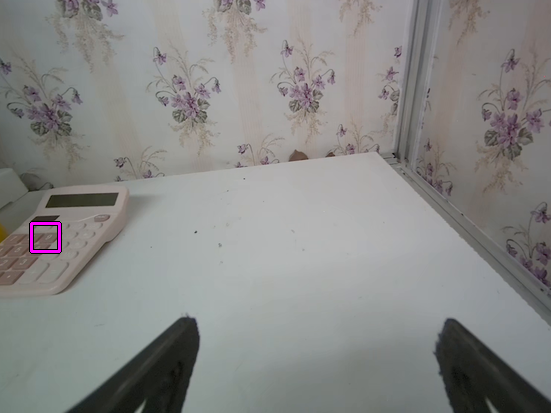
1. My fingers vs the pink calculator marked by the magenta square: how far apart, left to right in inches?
Left by 12.6 inches
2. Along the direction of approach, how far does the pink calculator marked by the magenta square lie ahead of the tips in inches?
About 7.0 inches
